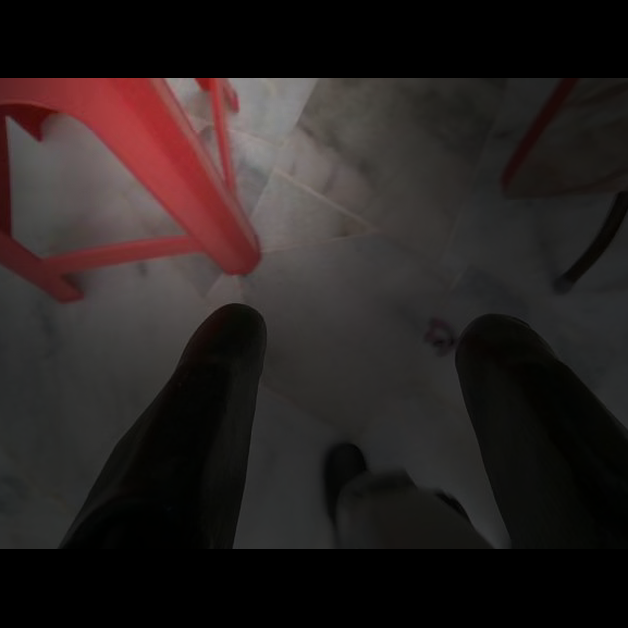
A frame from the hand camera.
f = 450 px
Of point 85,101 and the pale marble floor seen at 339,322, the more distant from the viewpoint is the pale marble floor seen at 339,322.
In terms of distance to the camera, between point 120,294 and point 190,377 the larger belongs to point 120,294.
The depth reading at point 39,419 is 0.690 metres.
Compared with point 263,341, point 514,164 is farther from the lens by 0.323 metres.
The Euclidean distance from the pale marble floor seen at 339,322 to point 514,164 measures 0.351 metres.
